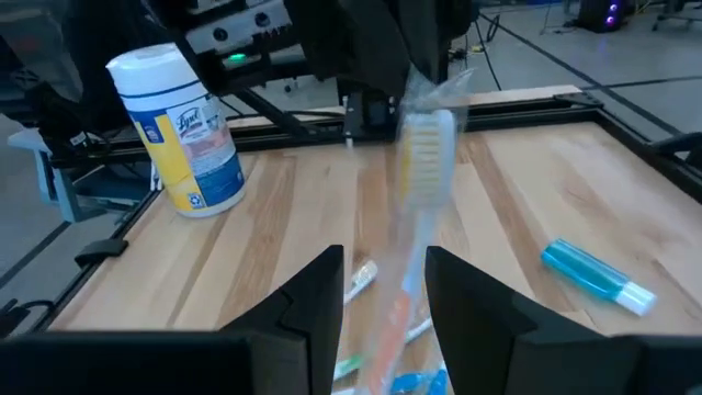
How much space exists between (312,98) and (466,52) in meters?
1.893

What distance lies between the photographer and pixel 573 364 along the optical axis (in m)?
0.045

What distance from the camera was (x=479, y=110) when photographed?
0.656 metres

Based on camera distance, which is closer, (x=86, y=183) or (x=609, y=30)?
(x=86, y=183)

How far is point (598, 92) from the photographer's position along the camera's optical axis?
8.984 ft

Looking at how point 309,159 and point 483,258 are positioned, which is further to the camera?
point 309,159

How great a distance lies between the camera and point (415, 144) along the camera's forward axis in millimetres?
111

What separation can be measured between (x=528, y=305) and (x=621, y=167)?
54.1 centimetres

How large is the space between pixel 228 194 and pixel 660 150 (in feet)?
1.916

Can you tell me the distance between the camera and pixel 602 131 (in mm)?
573

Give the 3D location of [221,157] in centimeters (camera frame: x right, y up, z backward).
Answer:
(-17.3, 5.6, -47.3)

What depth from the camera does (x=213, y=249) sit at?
44.3 cm

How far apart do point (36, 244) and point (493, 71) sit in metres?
3.653

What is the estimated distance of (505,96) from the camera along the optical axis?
28.00 inches

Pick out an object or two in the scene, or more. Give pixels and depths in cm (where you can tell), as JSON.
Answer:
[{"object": "tub", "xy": [180, 131], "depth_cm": 42.7}, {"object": "toothbrush", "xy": [422, 175]}, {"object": "blue tube", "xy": [598, 278], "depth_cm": 32.2}]

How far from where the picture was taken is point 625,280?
31.1 cm

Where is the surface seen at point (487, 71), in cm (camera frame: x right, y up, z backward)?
(130.1, 121.6, -338.5)

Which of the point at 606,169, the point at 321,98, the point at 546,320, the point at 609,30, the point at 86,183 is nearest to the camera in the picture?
the point at 546,320
